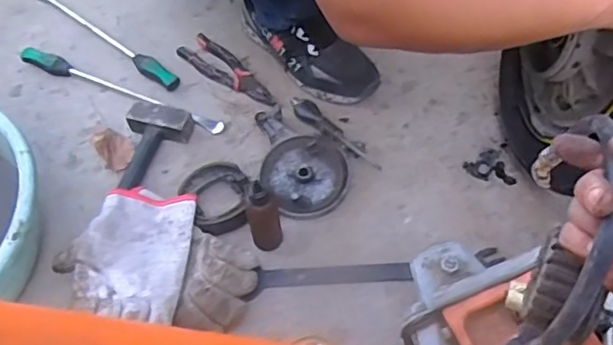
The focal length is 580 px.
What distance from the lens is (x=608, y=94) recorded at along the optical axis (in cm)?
62.4

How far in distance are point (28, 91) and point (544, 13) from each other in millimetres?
758

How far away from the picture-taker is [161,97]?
0.89 metres

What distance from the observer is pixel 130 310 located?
2.210ft

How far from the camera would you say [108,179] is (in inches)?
32.13

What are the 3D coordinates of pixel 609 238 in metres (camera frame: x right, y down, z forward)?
(0.161, 0.035, 0.309)

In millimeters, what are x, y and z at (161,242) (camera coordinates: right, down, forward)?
(-182, 88, 733)

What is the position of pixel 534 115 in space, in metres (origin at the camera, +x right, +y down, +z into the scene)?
(0.301, -0.075, 0.768)

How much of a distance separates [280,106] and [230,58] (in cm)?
12.7

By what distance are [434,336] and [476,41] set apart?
285 mm

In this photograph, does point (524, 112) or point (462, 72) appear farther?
point (462, 72)

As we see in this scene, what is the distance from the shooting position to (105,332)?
0.18 metres

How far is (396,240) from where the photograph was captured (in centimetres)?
75.9

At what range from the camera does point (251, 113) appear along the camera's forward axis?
87.5 centimetres

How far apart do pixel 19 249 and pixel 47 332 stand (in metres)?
0.54

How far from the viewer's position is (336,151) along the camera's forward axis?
2.649ft

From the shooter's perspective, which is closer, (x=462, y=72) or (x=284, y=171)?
(x=284, y=171)

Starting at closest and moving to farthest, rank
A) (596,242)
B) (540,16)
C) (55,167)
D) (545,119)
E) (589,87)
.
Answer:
1. (596,242)
2. (540,16)
3. (589,87)
4. (545,119)
5. (55,167)

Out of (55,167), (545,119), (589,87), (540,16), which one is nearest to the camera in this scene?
(540,16)

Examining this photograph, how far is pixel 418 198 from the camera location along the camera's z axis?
0.79 metres

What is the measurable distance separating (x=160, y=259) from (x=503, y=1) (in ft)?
1.58

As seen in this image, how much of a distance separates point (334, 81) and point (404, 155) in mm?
149

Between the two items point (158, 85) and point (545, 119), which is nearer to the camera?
point (545, 119)
